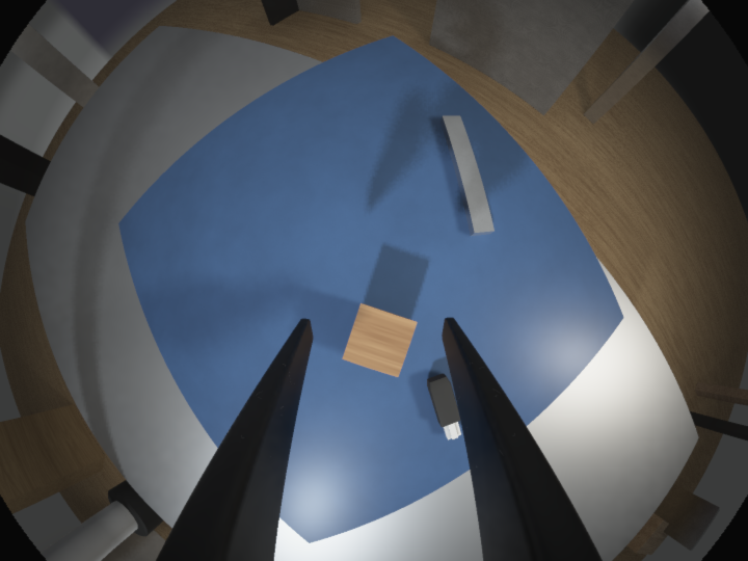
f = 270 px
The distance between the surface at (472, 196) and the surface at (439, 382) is 148 millimetres.
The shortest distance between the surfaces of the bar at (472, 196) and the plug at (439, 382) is 112 millimetres.
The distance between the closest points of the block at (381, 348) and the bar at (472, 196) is 84 millimetres.
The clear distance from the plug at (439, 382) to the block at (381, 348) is 28 millimetres.
